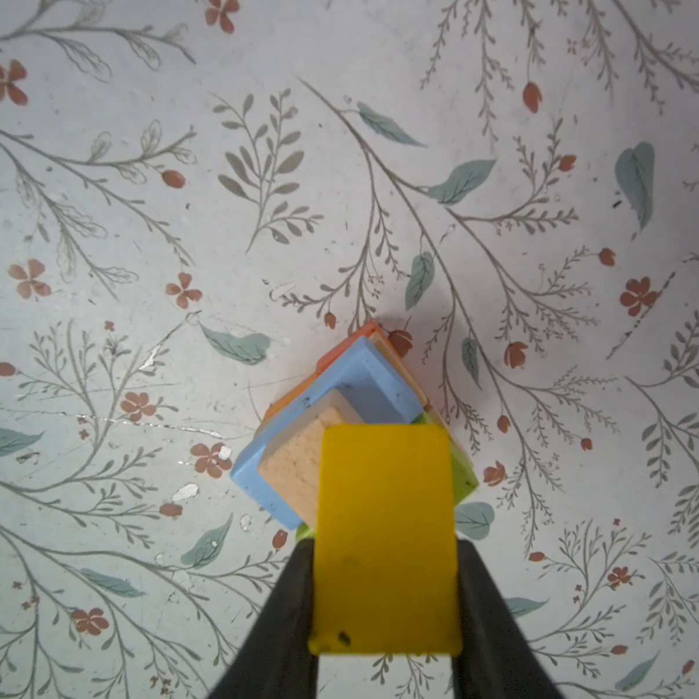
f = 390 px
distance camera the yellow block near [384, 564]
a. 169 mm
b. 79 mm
b

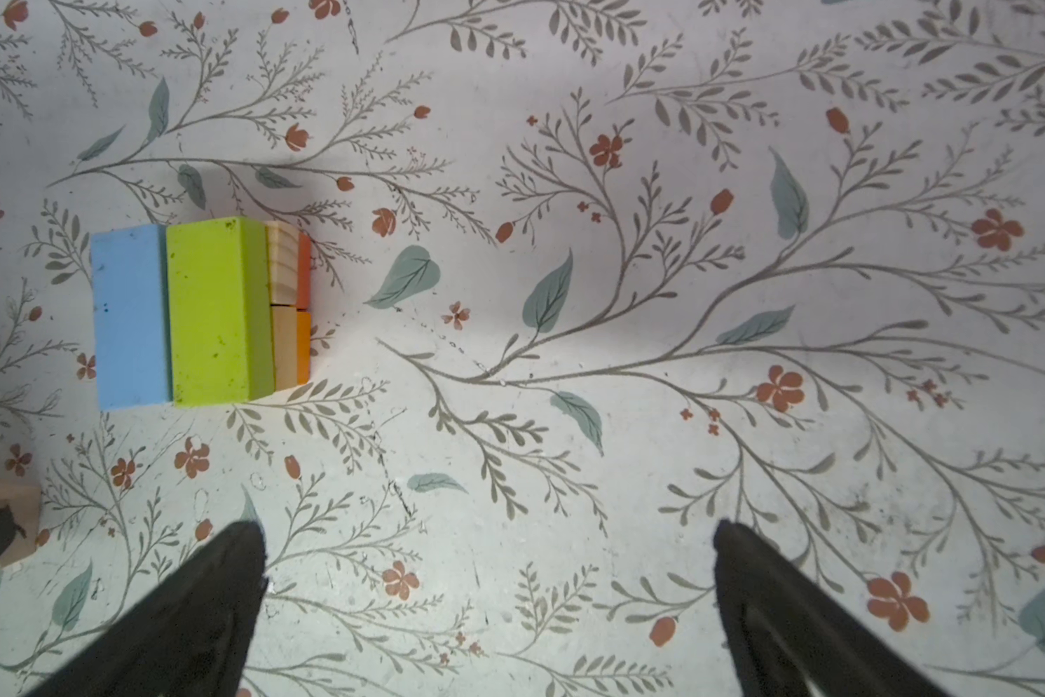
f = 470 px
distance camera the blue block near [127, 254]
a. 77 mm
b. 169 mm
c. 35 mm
b

